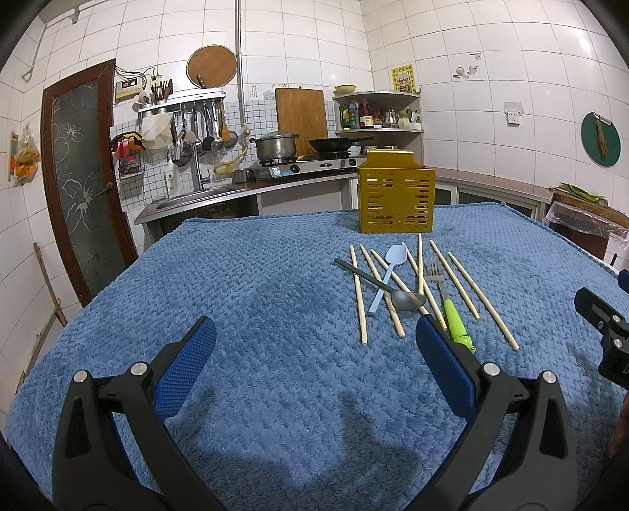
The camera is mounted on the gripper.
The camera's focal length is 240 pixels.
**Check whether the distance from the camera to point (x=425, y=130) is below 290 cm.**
yes

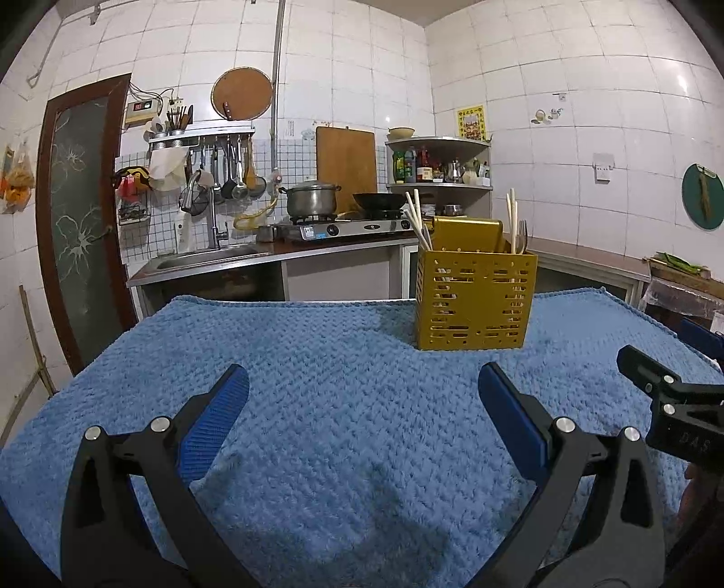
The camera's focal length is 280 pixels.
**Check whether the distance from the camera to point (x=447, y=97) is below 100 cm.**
no

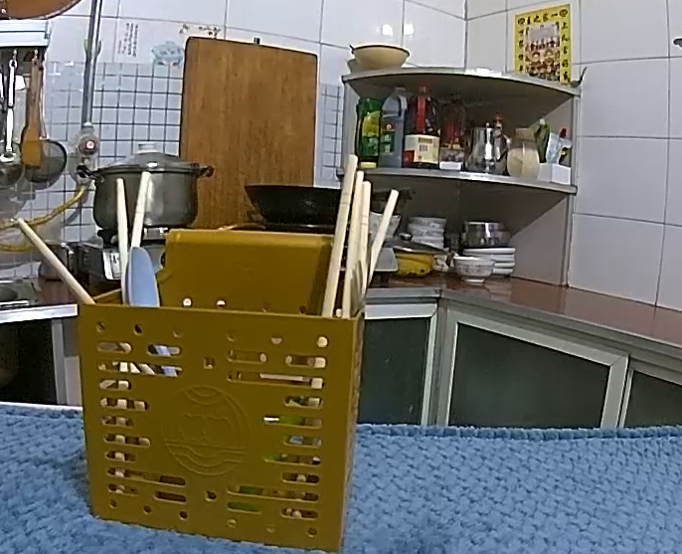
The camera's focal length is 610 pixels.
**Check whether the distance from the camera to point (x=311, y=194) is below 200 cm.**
yes

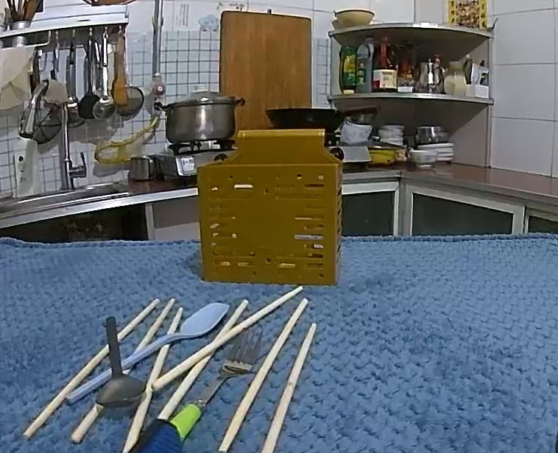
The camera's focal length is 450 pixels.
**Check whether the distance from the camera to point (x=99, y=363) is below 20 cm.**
no

